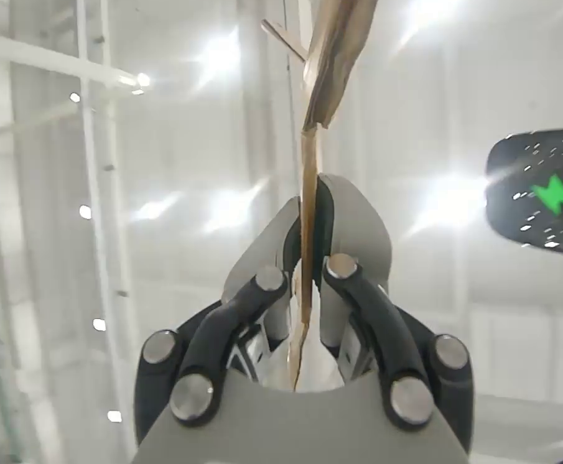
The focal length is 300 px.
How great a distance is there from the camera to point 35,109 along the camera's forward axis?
4.567 meters

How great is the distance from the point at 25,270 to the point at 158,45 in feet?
14.050

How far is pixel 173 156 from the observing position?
4.578 m

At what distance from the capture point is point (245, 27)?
412.2cm

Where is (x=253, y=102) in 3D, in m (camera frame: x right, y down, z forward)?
(-0.367, -1.922, 4.292)

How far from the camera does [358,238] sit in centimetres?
10.0

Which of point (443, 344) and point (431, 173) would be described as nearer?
point (443, 344)

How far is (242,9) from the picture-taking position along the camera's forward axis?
4074 millimetres

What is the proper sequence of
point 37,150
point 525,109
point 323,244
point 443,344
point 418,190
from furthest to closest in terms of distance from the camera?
1. point 37,150
2. point 418,190
3. point 525,109
4. point 323,244
5. point 443,344

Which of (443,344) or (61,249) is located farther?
(61,249)

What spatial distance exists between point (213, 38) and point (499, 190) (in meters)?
4.939

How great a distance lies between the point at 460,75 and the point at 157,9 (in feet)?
14.633

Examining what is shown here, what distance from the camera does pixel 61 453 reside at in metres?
5.046

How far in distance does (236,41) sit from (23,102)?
3.593m

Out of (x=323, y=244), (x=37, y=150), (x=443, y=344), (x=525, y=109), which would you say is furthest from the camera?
(x=37, y=150)

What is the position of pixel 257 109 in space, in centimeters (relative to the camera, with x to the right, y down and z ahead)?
(-30.9, -182.1, 430.5)

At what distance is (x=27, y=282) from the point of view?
504.7 centimetres

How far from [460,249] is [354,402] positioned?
4.273 metres

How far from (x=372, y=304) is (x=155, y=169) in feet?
16.572

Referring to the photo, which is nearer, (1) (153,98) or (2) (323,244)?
(2) (323,244)

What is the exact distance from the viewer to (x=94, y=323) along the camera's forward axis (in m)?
4.980

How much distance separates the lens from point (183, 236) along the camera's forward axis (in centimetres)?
477.9

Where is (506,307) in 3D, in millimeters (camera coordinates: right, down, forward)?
(2802, 942, 3595)
